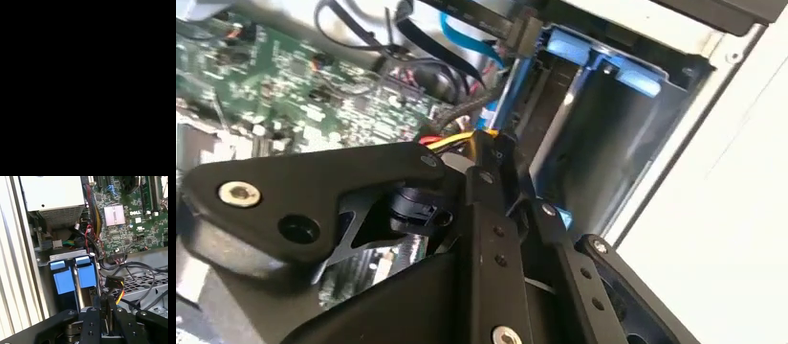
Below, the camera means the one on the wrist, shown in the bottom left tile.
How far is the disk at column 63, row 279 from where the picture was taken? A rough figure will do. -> 7 inches.
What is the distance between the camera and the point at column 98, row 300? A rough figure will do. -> Roughly 6 inches from the viewpoint.
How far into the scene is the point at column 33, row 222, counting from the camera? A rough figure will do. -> Around 7 inches.
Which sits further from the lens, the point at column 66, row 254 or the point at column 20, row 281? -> The point at column 20, row 281 is more distant.
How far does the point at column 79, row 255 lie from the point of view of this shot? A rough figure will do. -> About 7 inches from the camera.
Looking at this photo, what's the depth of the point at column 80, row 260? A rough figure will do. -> About 7 inches from the camera.
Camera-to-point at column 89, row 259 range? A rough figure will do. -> I'd say 7 inches.
